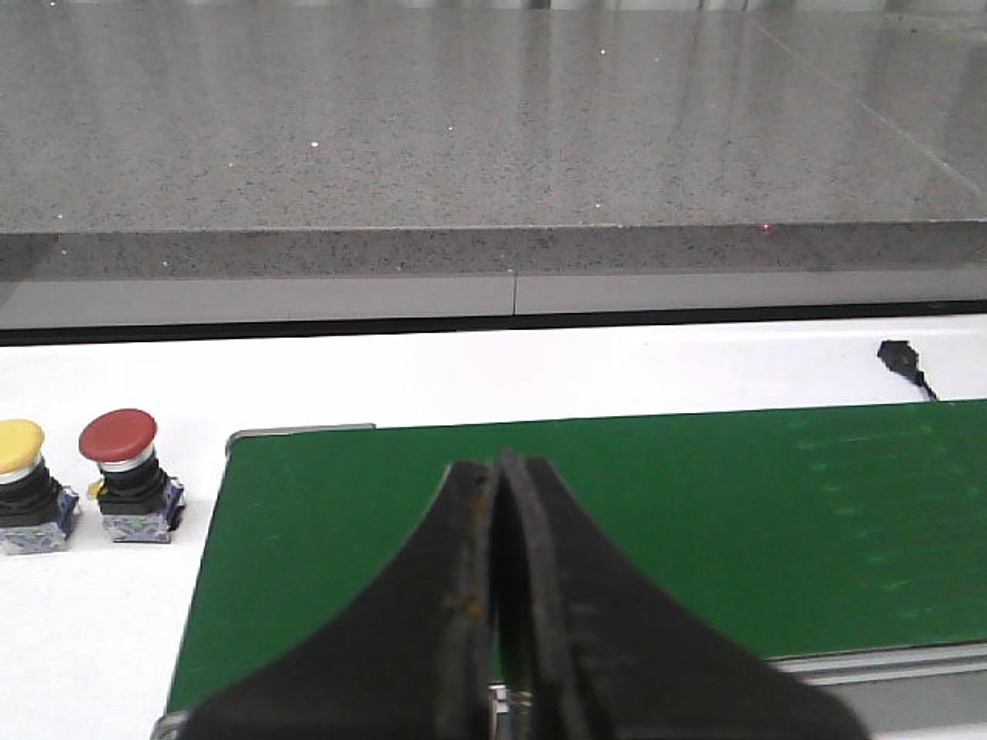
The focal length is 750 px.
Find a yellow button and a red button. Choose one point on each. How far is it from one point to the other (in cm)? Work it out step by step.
Yellow button: at (22, 438), depth ≈ 40.0 cm
Red button: at (114, 438), depth ≈ 40.1 cm
Difference across the image ≈ 4.8 cm
Depth difference = 40.1 − 40.0 = 0.1 cm
Total distance = √(difference across the image² + depth difference²) = √(4.8² + 0.1²) = 4.8 cm
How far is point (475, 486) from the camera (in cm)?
10.5
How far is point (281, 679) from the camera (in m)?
0.057
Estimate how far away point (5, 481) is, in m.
0.393
